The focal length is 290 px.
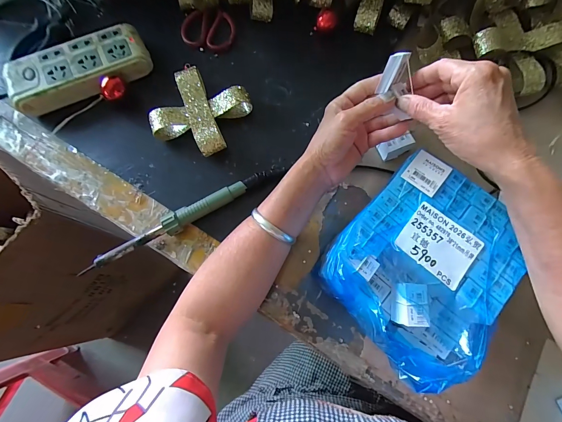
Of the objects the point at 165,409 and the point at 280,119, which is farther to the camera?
the point at 280,119

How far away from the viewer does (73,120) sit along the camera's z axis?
392 millimetres

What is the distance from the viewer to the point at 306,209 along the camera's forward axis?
0.32m

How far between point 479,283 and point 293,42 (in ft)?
1.34

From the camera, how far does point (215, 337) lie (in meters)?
0.29

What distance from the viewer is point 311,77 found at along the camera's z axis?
1.421 feet

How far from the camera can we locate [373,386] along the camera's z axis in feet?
1.05

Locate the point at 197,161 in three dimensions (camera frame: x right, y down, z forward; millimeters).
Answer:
(-112, -67, 388)

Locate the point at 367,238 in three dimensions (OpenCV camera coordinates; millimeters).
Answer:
(86, 28, 288)

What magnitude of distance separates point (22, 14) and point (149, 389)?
584 millimetres

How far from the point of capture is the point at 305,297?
1.142ft

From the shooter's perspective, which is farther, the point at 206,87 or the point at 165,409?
the point at 206,87

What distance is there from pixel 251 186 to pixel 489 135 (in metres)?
0.25

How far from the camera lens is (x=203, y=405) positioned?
212 millimetres

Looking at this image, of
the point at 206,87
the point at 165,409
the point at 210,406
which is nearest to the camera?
the point at 165,409

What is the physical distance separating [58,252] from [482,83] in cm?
61.8

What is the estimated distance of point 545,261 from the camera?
236 millimetres

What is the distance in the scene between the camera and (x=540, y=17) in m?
0.43

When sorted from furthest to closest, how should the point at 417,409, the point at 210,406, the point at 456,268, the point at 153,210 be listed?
the point at 153,210 → the point at 417,409 → the point at 456,268 → the point at 210,406

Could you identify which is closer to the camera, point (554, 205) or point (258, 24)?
point (554, 205)

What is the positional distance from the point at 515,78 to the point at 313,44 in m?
0.29

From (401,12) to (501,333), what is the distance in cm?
45.7

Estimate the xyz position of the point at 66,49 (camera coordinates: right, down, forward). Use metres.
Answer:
(-0.294, -0.220, 0.395)
